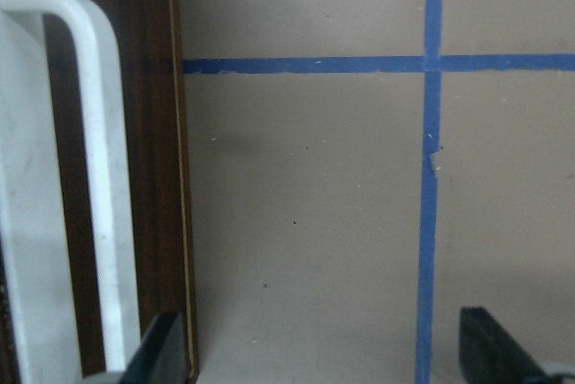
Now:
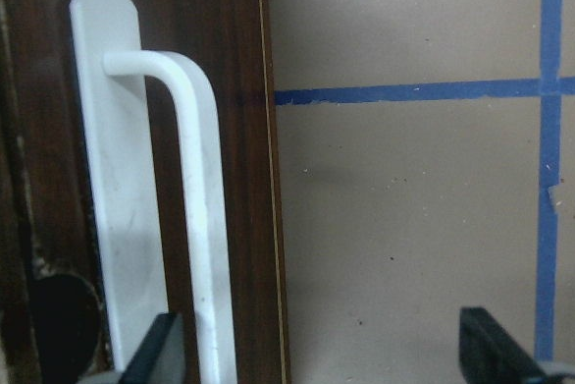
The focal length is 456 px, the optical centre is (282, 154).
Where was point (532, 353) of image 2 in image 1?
[415, 303]
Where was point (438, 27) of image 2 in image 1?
[337, 5]
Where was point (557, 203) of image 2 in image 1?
[437, 168]
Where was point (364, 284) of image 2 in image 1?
[268, 248]
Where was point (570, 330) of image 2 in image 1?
[446, 280]
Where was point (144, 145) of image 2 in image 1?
[42, 88]
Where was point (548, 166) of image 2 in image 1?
[430, 135]
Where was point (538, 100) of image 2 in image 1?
[422, 76]
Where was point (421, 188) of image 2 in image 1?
[321, 155]
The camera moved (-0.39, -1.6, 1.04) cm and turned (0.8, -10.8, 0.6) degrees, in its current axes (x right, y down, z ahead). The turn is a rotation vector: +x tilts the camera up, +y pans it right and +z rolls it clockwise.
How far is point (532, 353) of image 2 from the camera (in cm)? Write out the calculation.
Match in image 1: (415, 303)
Lens distortion: small
Without the rotation = (415, 303) rotated by (-0.8, 10.8, -0.6) degrees = (518, 320)
Parallax in y = 320 - 353 = -33 px
Pixels from centre = 320 - 154 = 166 px
Depth = (focal length * move down - pixels from centre * move ahead) / parallax = (456 * (-1.6) - 166 * 1.04) / (-33) = (-729.6 - 172.64) / (-33) = -902.24 / (-33) = 27.3 cm
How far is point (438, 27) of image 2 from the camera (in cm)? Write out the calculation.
Match in image 1: (337, 5)
Lens distortion: small
Without the rotation = (337, 5) rotated by (-0.8, 10.8, -0.6) degrees = (425, 5)
Parallax in y = 5 - 27 = -22 px
Pixels from centre = 5 - 154 = -149 px
Depth = (focal length * move down - pixels from centre * move ahead) / parallax = (456 * (-1.6) - (-149) * 1.04) / (-22) = (-729.6 - (-154.96)) / (-22) = -574.64 / (-22) = 26.1 cm
